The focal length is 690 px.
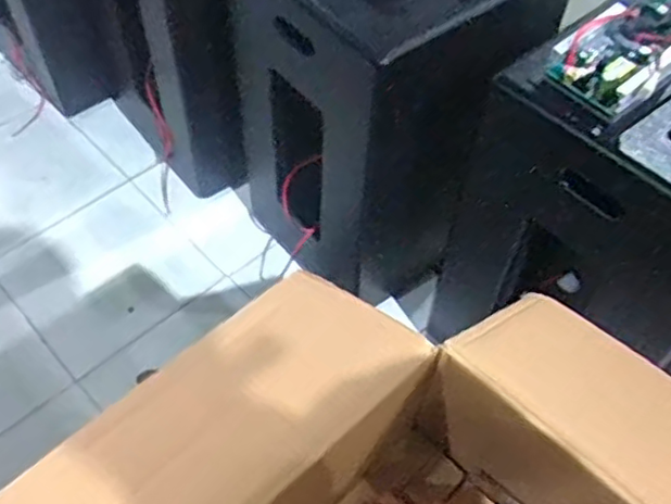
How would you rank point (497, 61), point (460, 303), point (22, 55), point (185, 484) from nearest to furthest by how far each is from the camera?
point (185, 484) < point (497, 61) < point (460, 303) < point (22, 55)

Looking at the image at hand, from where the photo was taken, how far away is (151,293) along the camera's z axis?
60.88 inches

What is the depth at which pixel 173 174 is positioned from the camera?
174.5cm

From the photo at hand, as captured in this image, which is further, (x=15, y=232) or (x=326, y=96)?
(x=15, y=232)

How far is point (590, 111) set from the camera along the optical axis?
35.88 inches

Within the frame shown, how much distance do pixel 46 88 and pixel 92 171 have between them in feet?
0.858

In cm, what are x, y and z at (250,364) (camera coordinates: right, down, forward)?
(-8.0, 10.6, 64.6)

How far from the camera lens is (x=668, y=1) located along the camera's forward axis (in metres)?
1.038

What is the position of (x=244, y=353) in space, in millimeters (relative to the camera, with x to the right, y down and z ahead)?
(-87, 97, 657)

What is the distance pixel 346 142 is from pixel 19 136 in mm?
1023

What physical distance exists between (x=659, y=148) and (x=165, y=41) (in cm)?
91.7

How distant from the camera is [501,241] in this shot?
118.7 centimetres

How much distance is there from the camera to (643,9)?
1014mm

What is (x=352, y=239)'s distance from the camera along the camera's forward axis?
140.1 cm

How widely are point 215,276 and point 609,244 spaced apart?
872 millimetres

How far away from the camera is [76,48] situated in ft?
5.235

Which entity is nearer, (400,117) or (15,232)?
(400,117)

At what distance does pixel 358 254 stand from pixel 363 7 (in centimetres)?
49.8

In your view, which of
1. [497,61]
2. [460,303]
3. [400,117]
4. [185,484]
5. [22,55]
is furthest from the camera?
[22,55]

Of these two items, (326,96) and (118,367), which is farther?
(118,367)

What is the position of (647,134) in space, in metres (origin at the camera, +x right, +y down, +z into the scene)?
(0.394, -0.148, 0.891)

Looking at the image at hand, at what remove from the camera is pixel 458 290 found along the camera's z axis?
4.447ft

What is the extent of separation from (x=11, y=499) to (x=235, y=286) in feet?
3.333
